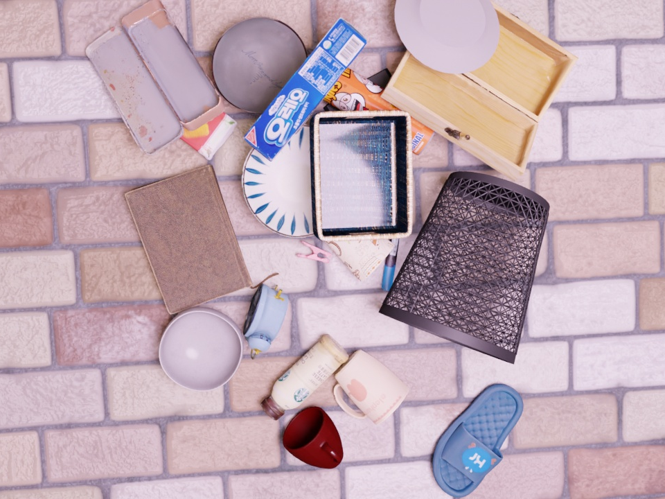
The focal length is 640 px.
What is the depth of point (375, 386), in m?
1.014
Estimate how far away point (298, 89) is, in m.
0.912
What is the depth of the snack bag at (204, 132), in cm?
101.7
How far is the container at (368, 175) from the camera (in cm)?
95.2
